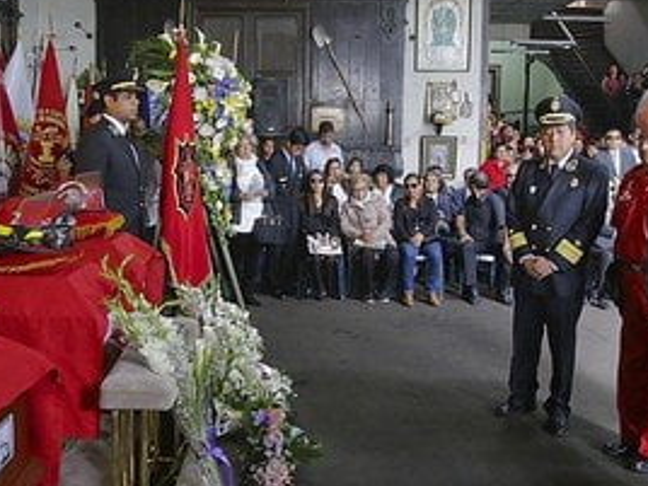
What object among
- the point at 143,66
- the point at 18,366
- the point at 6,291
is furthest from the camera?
the point at 143,66

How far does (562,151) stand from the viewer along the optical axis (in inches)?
164

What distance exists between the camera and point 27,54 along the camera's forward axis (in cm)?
799

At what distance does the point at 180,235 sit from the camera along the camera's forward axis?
3.85 m

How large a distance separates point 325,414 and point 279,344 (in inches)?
59.1

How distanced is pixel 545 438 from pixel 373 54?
567 centimetres

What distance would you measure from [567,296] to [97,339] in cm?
262

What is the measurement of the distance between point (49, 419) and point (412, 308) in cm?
524

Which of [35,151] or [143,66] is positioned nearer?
[143,66]

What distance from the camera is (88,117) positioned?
499 cm

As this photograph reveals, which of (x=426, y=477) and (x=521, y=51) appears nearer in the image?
(x=426, y=477)

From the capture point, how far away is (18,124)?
6.12 meters

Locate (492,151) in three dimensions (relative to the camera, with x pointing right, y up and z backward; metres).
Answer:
(2.09, 1.17, -10.00)

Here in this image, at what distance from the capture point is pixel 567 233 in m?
4.11

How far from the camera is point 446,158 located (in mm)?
8892

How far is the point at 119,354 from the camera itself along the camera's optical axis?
8.54 feet

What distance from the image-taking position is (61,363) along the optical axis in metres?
2.31

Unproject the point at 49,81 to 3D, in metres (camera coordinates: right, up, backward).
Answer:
(-2.38, 1.40, -6.61)

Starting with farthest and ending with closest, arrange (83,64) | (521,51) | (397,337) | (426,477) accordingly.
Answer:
(521,51), (83,64), (397,337), (426,477)

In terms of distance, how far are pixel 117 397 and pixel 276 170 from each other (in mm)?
5543

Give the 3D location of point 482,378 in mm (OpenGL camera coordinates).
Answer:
(980, -841, -5048)

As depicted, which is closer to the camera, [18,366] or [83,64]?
[18,366]

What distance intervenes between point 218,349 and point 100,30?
6665mm
